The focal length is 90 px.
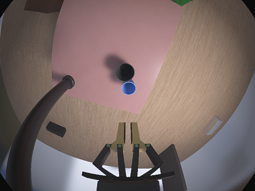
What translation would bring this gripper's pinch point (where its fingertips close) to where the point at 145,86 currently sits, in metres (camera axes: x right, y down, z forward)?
(0.101, -0.101, 0.374)

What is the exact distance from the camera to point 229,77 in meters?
1.19

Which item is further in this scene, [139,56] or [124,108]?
[124,108]

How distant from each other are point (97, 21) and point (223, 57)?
2180mm

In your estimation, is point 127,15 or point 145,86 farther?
point 145,86

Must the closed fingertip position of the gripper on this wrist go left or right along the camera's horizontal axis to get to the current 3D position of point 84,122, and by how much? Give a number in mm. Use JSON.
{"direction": "left", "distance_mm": 903}

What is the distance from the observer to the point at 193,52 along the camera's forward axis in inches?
41.63

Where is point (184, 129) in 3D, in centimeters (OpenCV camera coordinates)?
(144.0, 85.6, 195.1)

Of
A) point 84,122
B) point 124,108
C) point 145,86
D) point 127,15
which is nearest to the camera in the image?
point 127,15

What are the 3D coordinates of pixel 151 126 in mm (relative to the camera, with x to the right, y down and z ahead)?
(496, 652, 1826)

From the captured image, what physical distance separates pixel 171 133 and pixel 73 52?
243.5cm

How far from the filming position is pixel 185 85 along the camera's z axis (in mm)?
1340

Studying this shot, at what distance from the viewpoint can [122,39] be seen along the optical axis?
395mm

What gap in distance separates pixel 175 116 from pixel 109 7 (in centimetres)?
196.2

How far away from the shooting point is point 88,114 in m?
1.65

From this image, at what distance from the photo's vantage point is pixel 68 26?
33.0 centimetres

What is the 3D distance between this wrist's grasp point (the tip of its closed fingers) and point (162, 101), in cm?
147.5

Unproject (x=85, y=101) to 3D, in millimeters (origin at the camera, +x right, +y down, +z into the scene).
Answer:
(-719, 99, 1493)

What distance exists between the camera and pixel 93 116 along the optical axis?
1669 mm

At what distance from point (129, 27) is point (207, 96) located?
6.729 ft

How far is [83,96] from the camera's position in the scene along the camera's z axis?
55.8cm

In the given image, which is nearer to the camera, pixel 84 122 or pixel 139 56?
pixel 139 56

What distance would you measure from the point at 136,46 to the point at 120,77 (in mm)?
176

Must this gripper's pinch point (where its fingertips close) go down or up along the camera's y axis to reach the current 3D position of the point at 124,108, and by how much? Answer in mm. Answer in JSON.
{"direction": "down", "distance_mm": 35}

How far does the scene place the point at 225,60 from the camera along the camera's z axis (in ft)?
3.36

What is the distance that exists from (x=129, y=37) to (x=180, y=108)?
1670mm

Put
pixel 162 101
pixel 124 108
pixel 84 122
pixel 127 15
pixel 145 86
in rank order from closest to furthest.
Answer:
pixel 127 15, pixel 145 86, pixel 124 108, pixel 162 101, pixel 84 122
